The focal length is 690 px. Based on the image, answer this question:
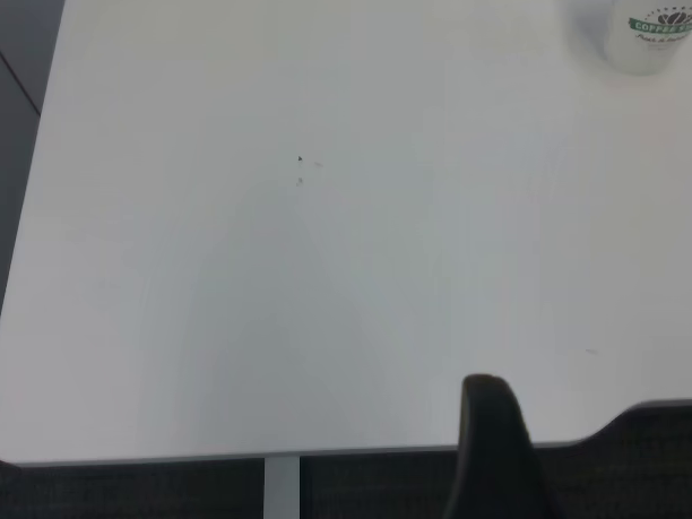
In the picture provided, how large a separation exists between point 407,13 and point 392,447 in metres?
0.40

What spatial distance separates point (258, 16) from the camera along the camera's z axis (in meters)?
0.64

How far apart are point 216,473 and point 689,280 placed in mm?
1051

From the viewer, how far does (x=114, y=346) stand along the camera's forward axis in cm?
50.0

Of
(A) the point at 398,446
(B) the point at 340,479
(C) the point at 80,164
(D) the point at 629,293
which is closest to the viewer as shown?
(A) the point at 398,446

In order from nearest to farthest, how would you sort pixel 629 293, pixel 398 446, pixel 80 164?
pixel 398 446, pixel 629 293, pixel 80 164

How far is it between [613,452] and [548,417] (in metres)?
0.95

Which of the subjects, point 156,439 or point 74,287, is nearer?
point 156,439

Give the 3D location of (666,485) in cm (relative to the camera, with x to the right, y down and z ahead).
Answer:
(59.0, 41.7, 127.3)

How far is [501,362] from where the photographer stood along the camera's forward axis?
0.48 metres

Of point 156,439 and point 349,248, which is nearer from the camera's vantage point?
point 156,439

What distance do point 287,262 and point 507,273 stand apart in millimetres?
165

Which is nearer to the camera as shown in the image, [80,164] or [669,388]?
[669,388]

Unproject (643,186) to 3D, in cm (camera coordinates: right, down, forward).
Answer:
(23.5, -5.8, 54.7)

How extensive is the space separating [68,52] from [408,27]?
1.002 ft

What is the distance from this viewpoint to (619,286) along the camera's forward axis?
1.666ft

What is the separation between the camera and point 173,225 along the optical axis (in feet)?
1.79

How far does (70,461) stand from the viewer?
1.525 feet

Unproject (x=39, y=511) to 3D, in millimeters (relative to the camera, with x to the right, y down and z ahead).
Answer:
(-581, 479, 1331)

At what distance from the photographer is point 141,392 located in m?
0.48

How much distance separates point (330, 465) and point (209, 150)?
0.90 metres

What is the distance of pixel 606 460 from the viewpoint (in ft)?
4.26

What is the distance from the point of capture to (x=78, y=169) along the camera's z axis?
57.2 centimetres
